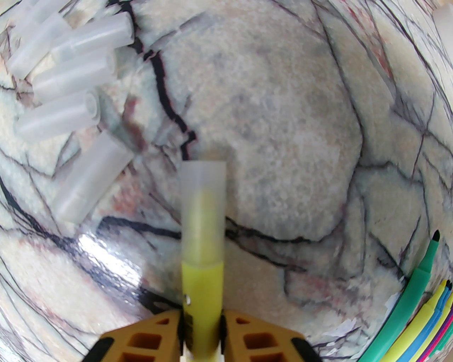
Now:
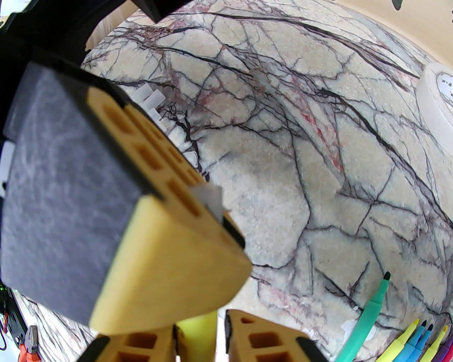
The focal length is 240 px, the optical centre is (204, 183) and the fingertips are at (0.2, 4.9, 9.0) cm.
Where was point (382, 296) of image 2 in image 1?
[431, 263]
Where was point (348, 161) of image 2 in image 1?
[394, 65]
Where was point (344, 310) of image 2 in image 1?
[392, 283]
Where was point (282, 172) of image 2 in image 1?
[311, 58]
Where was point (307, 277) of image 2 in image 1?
[358, 249]
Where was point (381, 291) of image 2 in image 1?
[430, 255]
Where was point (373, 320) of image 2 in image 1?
[421, 292]
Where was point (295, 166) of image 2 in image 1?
[330, 52]
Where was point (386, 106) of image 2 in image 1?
[413, 17]
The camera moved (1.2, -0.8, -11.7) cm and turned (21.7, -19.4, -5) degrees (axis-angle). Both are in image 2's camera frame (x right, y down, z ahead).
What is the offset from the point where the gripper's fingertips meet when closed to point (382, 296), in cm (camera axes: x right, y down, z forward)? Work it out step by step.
In image 1: (431, 263)
Lens distortion: too large to triangulate
Depth by eye ≈ 12.3 cm
Right of the camera ≈ 13.6 cm
Down from the camera ≈ 8.7 cm
Offset = (right, down, depth) - fingertips = (13.6, 8.7, 12.3) - (0.2, 4.9, 9.0) = (13.4, 3.8, 3.3) cm
Is that point where the fingertips would close? no
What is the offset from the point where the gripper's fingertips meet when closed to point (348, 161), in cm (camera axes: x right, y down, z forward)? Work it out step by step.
In image 1: (394, 65)
Lens distortion: too large to triangulate
Depth by eye ≈ 17.7 cm
Right of the camera ≈ 12.5 cm
Down from the camera ≈ -1.9 cm
Offset = (right, down, depth) - fingertips = (12.5, -1.9, 17.7) - (0.2, 4.9, 9.0) = (12.3, -6.8, 8.7) cm
Is that point where the fingertips would close? no
